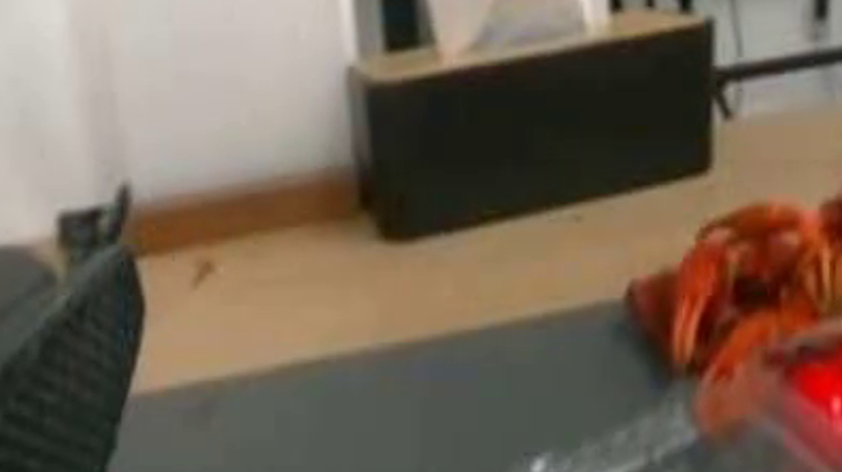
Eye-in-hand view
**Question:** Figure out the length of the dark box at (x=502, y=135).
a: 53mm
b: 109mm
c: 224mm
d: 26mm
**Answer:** c

